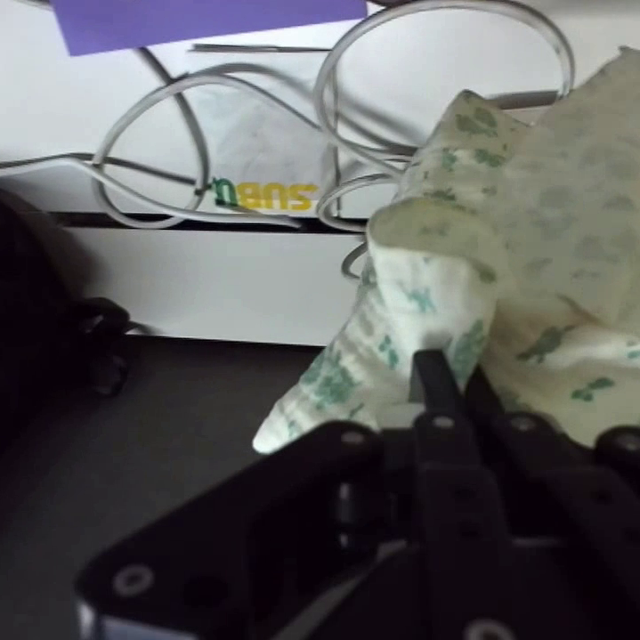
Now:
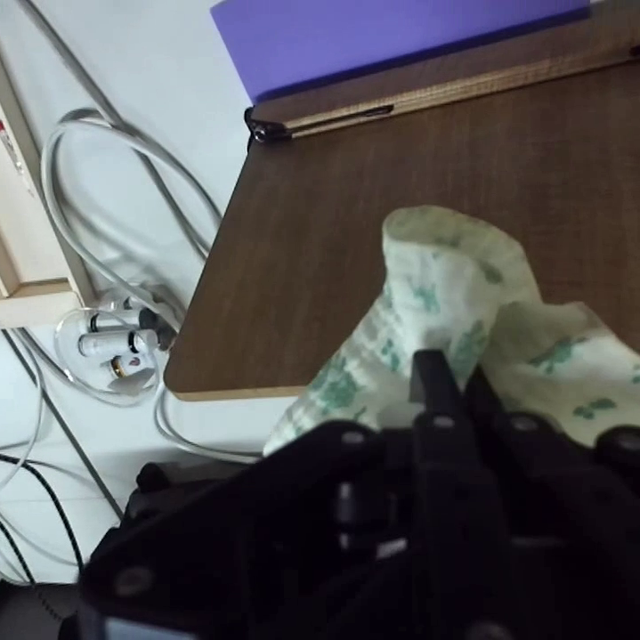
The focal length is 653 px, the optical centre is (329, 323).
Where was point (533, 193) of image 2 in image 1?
out of view
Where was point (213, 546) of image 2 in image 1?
on the gripper
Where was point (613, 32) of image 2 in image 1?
out of view
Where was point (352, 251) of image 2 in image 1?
out of view
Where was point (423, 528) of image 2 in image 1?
on the gripper
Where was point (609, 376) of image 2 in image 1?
moved
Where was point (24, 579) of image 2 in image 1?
out of view
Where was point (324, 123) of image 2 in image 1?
out of view
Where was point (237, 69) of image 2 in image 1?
out of view
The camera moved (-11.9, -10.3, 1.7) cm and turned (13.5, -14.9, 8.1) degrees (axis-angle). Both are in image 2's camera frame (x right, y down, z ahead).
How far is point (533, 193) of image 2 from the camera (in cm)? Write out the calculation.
Match in image 1: out of view, so can't triangulate
Depth by eye ≈ 37.2 cm
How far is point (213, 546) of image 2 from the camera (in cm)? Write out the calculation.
Match in image 1: it moves with the camera, so can't triangulate
Depth by eye ≈ 9.2 cm
